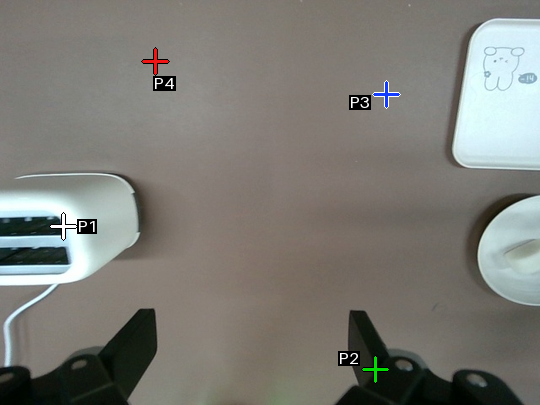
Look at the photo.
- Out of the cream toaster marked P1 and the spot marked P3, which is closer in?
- The cream toaster marked P1.
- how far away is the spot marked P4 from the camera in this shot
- 0.511 meters.
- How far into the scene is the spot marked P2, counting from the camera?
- 0.111 meters.
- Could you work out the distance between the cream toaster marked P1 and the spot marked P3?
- 0.504 meters.
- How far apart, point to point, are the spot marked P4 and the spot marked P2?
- 0.538 meters.
